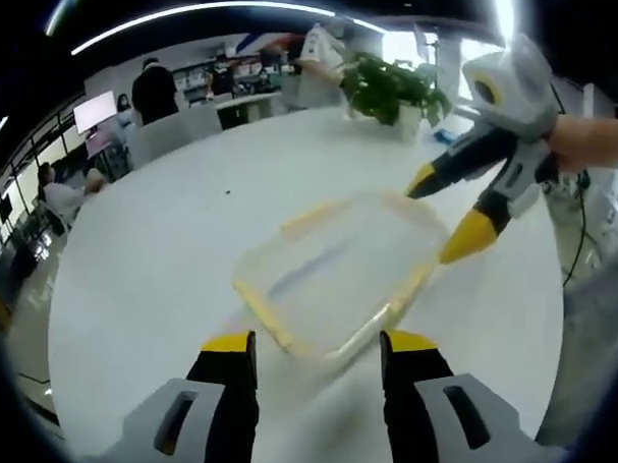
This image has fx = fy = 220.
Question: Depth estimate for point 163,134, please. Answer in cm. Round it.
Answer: It's 69 centimeters away.

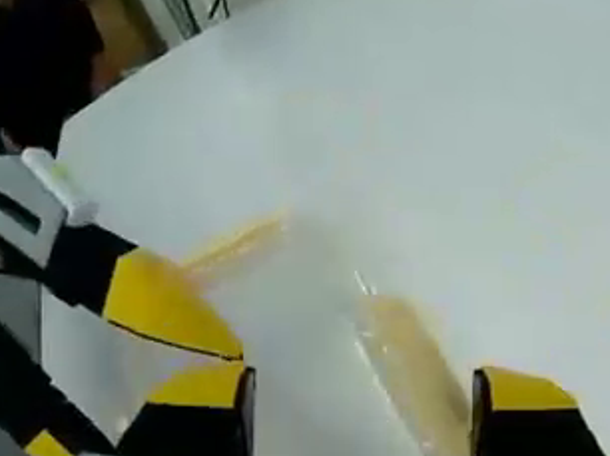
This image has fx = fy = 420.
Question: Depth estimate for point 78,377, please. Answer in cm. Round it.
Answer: It's 25 centimeters away.

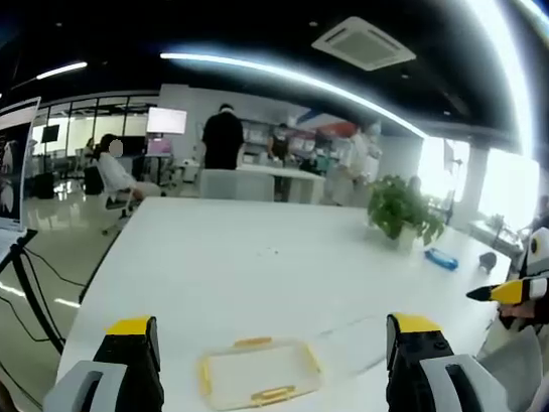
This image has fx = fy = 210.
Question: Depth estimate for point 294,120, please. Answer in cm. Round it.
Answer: It's 532 centimeters away.

